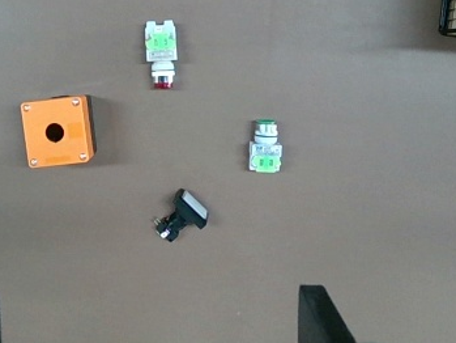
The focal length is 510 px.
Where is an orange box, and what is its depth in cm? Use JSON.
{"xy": [59, 138], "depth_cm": 59.4}
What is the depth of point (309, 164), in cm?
65.7
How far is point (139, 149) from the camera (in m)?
0.654
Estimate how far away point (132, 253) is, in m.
0.665
